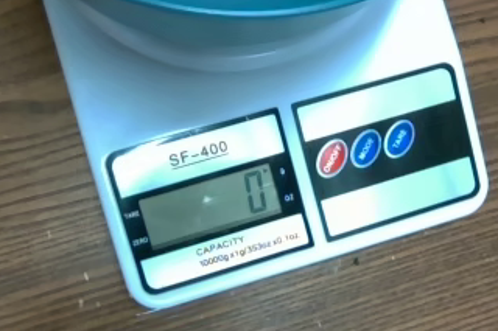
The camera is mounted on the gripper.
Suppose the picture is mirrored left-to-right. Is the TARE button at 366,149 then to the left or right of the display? left
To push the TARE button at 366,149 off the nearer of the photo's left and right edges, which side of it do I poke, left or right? left
